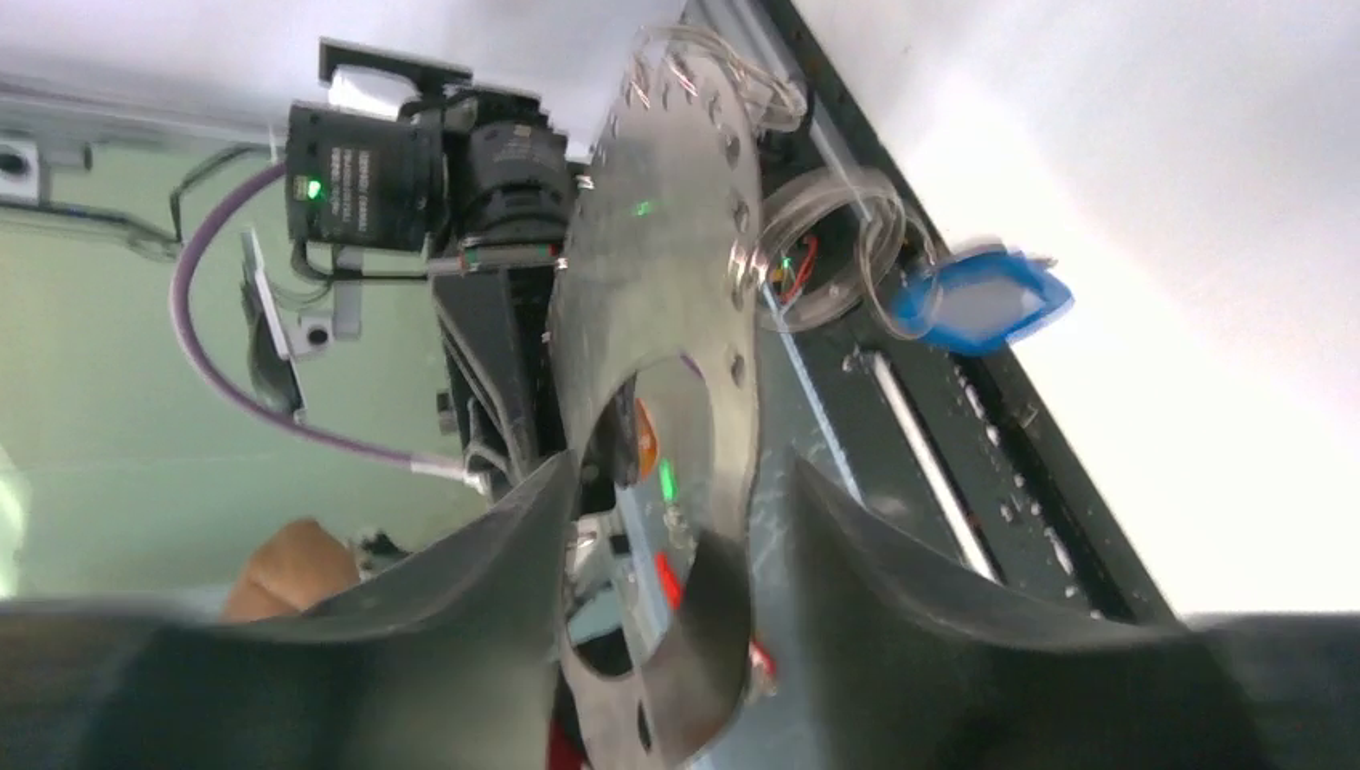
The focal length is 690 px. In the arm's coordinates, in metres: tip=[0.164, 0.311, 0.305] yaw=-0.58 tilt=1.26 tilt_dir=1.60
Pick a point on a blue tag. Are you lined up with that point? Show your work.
Blue tag: at (998, 300)
Where the gripper would land, going straight down: (1278, 427)
Gap right in the image: about -0.121 m
Gap up in the image: about 0.066 m
Image right, in the arm's axes = (cos(yaw), sin(yaw)) = (cos(-0.58), sin(-0.58)) = (0.836, -0.548)
Image up, in the arm's axes = (-sin(yaw), cos(yaw)) = (0.548, 0.836)
Move = gap right * image right + gap up * image up = -0.121 * (0.836, -0.548) + 0.066 * (0.548, 0.836) = (-0.065, 0.121) m
New position = tip + move = (0.164, 0.311) + (-0.065, 0.121) = (0.099, 0.432) m
Length of the move = sqrt((-0.065)^2 + 0.121^2) = 0.137 m
Lined up (within 0.02 m)? 0.137 >= 0.02, so no
